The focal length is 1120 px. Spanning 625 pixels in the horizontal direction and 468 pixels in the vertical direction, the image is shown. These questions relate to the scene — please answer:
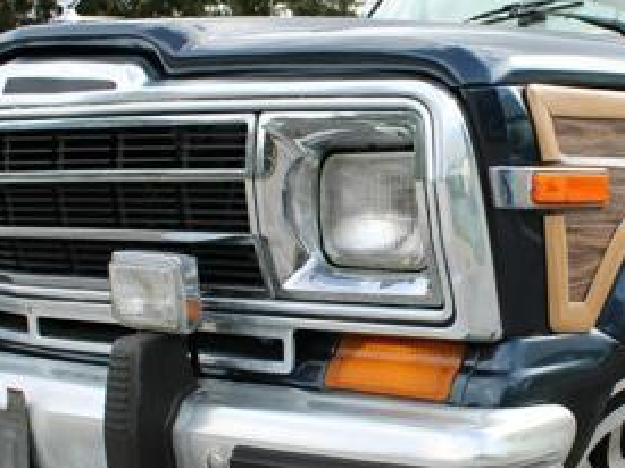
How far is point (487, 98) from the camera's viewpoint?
6.16 feet

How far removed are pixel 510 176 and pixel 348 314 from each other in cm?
38

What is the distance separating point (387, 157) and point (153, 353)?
544mm

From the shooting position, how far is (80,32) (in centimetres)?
239

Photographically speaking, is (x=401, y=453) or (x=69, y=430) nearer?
(x=401, y=453)

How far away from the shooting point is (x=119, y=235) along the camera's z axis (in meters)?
2.29

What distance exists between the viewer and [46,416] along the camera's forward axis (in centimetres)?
223

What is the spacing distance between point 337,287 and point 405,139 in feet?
0.96

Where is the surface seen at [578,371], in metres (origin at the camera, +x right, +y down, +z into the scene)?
(0.46, 0.24, 1.90)

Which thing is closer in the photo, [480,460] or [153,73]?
[480,460]

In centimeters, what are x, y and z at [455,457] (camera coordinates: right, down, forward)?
(22, 35, 175)

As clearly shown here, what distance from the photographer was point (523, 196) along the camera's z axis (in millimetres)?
1865

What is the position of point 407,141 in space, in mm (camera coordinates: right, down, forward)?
(165, -158, 1934)

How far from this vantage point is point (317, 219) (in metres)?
2.06

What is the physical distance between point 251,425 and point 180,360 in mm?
213

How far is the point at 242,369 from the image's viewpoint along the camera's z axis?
2130 mm

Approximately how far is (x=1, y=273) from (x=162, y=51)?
2.33ft

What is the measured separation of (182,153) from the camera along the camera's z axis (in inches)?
85.5

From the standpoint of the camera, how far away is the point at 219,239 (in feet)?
7.00

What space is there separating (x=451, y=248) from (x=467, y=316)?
117 mm
